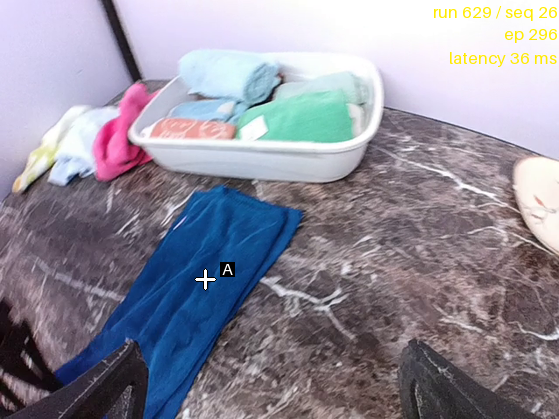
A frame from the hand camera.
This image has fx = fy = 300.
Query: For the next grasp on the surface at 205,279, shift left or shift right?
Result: Left.
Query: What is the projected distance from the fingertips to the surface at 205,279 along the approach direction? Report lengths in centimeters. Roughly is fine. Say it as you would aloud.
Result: Eighteen centimetres.
